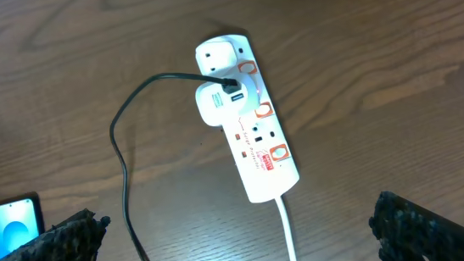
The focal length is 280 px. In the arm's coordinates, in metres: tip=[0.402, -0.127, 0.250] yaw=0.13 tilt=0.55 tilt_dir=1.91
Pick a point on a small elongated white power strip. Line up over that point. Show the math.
Small elongated white power strip: at (236, 108)
Where the gripper would land: (249, 175)
Offset right in the image ~ -0.013 m
Offset up in the image ~ 0.074 m
Image right, in the arm's axes = (cos(yaw), sin(yaw)) = (cos(0.13), sin(0.13)) = (0.992, 0.130)
Image up, in the arm's axes = (-sin(yaw), cos(yaw)) = (-0.130, 0.992)
Move = offset right * image right + offset up * image up = -0.013 * (0.992, 0.130) + 0.074 * (-0.130, 0.992) = (-0.023, 0.072) m
Target = tip + move = (0.402, -0.127) + (-0.023, 0.072) = (0.379, -0.055) m
Length of the move = sqrt((-0.023)**2 + 0.072**2) = 0.076 m
Lined up before moving (within 0.02 m)? 0.076 >= 0.02, so no
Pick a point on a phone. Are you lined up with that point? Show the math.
Phone: at (17, 223)
Where the gripper would land: (249, 175)
Offset right in the image ~ -0.324 m
Offset up in the image ~ -0.076 m
Image right, in the arm's axes = (cos(yaw), sin(yaw)) = (cos(0.13), sin(0.13)) = (0.992, 0.130)
Image up, in the arm's axes = (-sin(yaw), cos(yaw)) = (-0.130, 0.992)
Move = offset right * image right + offset up * image up = -0.324 * (0.992, 0.130) + (-0.076) * (-0.130, 0.992) = (-0.312, -0.118) m
Target = tip + move = (0.402, -0.127) + (-0.312, -0.118) = (0.090, -0.245) m
Length of the move = sqrt((-0.312)**2 + (-0.118)**2) = 0.334 m
Lined up (within 0.02 m)? 0.334 >= 0.02, so no
